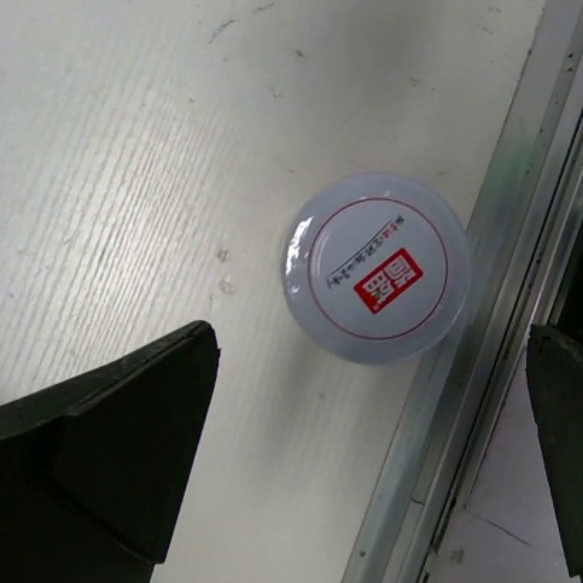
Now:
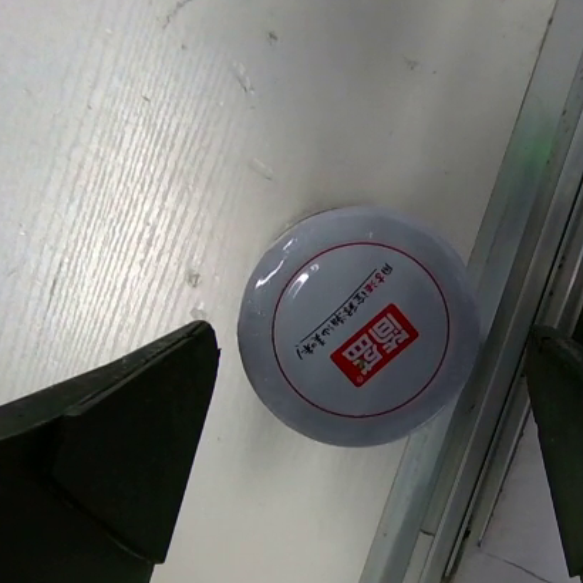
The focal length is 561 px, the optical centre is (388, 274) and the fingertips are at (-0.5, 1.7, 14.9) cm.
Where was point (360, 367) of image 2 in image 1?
[376, 298]
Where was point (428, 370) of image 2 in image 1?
[430, 303]
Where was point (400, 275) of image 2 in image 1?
[410, 225]
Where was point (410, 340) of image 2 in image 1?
[416, 278]
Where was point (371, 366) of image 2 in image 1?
[385, 297]
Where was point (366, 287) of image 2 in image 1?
[383, 234]
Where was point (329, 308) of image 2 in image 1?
[354, 249]
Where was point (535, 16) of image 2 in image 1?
[517, 48]
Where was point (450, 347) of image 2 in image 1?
[447, 285]
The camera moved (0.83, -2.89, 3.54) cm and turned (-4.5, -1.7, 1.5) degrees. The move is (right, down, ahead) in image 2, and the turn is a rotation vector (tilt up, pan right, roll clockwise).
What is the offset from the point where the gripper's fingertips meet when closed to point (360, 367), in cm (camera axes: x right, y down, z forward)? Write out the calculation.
Match in image 1: (376, 298)
Lens distortion: small
Without the rotation = (376, 298) rotated by (4.5, 1.7, -1.5) degrees = (393, 254)
Shift in y = 254 − 367 = -113 px
Pixels from centre = 254 − 274 = -20 px
Depth = (focal length × move down − pixels from centre × move ahead) / shift = (561 × (-2.89) − (-20) × 3.54) / (-113) = (-1621.29 − (-70.8)) / (-113) = -1550.49 / (-113) = 13.7 cm
Right of the camera = (x − centre x) × depth / focal length = (360 − 388) × 13.7 / 561 = -0.7 cm
Down from the camera = (y − centre y) × depth / focal length = (367 − 274) × 13.7 / 561 = 2.3 cm
From the fingertips = (right, down, depth) − fingertips = (-0.7, 2.3, 13.7) − (-0.5, 1.7, 14.9) = (-0.2, 0.6, -1.2) cm
Is that point where the fingertips would close? yes
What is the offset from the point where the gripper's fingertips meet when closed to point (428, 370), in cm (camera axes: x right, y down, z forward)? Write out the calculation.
Match in image 1: (430, 303)
Lens distortion: small
Without the rotation = (430, 303) rotated by (4.5, 1.7, -1.5) degrees = (447, 258)
Shift in y = 258 − 370 = -112 px
Pixels from centre = 258 − 274 = -16 px
Depth = (focal length × move down − pixels from centre × move ahead) / shift = (561 × (-2.89) − (-16) × 3.54) / (-112) = (-1621.29 − (-56.64)) / (-112) = -1564.65 / (-112) = 14.0 cm
Right of the camera = (x − centre x) × depth / focal length = (428 − 388) × 14.0 / 561 = 1.0 cm
Down from the camera = (y − centre y) × depth / focal length = (370 − 274) × 14.0 / 561 = 2.4 cm
From the fingertips = (right, down, depth) − fingertips = (1.0, 2.4, 14.0) − (-0.5, 1.7, 14.9) = (1.5, 0.7, -0.9) cm
Is that point where the fingertips would close? yes
